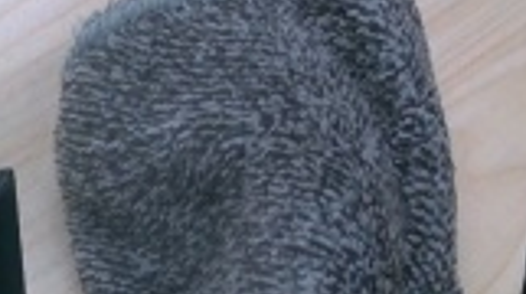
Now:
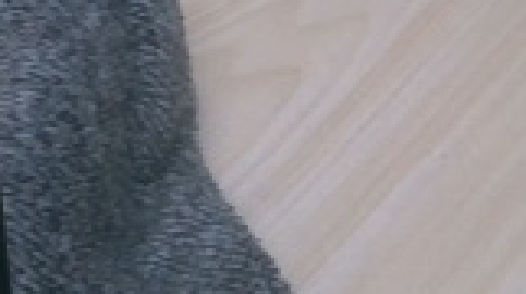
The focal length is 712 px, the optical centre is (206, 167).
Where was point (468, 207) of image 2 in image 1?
out of view
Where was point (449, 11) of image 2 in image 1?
out of view
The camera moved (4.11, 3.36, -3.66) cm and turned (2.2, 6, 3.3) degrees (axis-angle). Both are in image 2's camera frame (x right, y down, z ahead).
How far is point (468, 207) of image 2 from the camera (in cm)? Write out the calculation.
In image 1: out of view, so can't triangulate
Depth ≈ 20.9 cm
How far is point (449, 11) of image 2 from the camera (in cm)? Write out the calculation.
In image 1: out of view, so can't triangulate
Depth ≈ 26.2 cm
